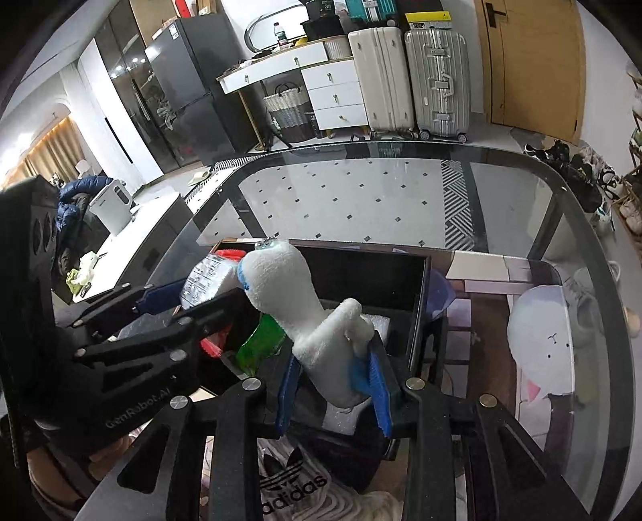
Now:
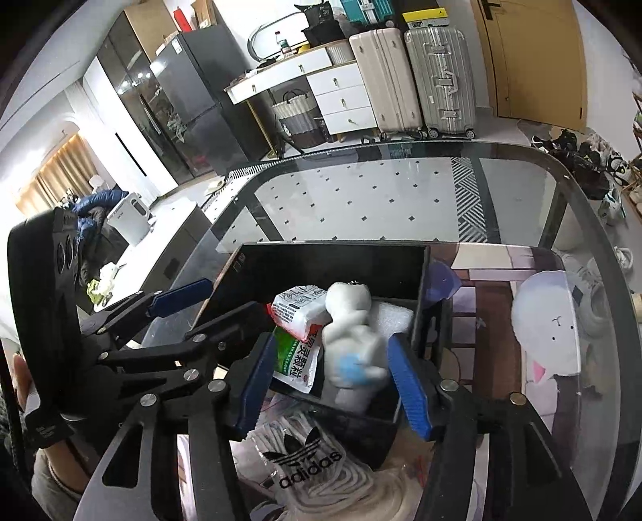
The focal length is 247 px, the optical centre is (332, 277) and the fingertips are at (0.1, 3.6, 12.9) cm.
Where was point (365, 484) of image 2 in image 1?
[352, 511]
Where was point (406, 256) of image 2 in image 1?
[403, 265]
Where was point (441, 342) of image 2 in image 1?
[439, 361]
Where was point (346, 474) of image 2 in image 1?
[332, 500]
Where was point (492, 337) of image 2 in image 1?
[487, 354]
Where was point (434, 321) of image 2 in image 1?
[432, 338]
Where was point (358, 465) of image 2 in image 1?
[344, 489]
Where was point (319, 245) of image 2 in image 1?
[309, 248]
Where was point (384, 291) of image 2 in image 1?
[376, 300]
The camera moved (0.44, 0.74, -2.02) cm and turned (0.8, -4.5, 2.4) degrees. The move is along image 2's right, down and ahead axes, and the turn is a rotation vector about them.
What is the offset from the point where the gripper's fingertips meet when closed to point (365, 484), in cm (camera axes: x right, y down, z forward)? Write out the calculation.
In image 1: (352, 511)
Lens distortion: too large to triangulate
Estimated depth ≈ 11.2 cm
Right of the camera ≈ 2.0 cm
Down from the camera ≈ 12.9 cm
Offset = (right, down, depth) − fingertips = (2.0, 12.9, 11.2) − (0.1, 3.6, 12.9) = (1.9, 9.3, -1.7) cm
Between the fingers? no
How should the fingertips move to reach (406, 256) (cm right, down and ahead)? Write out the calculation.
In image 1: (403, 265)
Lens distortion: small
Corrected for the turn = (403, 265) rotated by (-0.8, 4.5, -2.4) degrees = (424, 265)
Disparity in x = 424 − 406 = 18 px
Pixels from centre = 424 − 332 = 92 px
Depth = (focal length × move right − pixels from centre × move ahead) ÷ disparity = (247 × 0.44 − 92 × (-2.02)) ÷ 18 = (108.68 − (-185.84)) ÷ 18 = 294.52 ÷ 18 = 16.4 cm
Right of the camera ≈ 5.1 cm
Down from the camera ≈ -1.5 cm
Offset = (right, down, depth) − fingertips = (5.1, -1.5, 16.4) − (0.1, 3.6, 12.9) = (5.0, -5.1, 3.5) cm
Between the fingers? no
